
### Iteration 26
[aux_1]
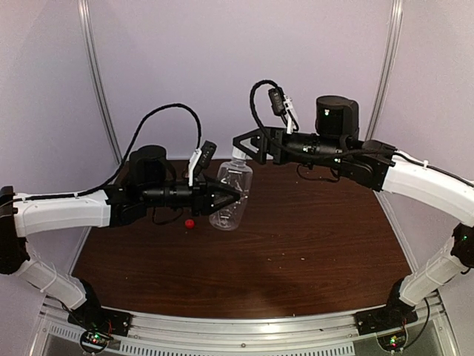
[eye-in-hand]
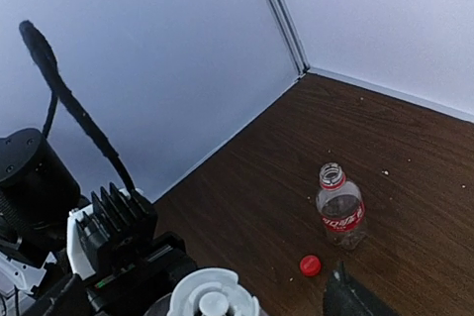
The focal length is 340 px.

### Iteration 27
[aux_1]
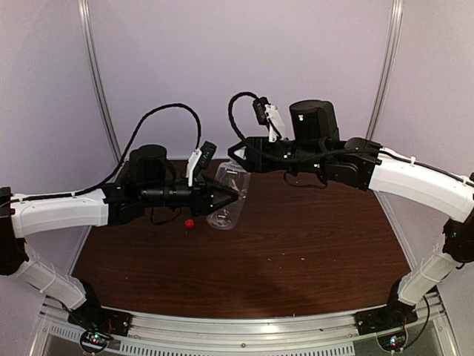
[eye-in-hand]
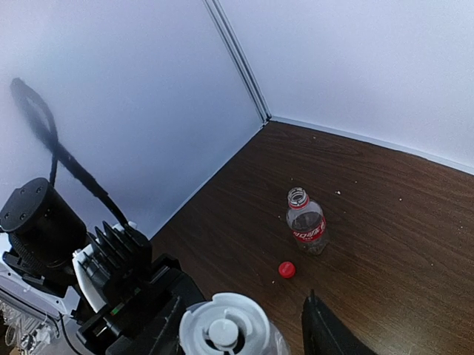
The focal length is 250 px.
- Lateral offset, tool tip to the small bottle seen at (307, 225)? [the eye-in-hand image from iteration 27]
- 10.2 centimeters to the right, approximately.
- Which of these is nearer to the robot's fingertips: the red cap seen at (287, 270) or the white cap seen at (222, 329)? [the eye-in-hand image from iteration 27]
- The white cap — that one's closer.
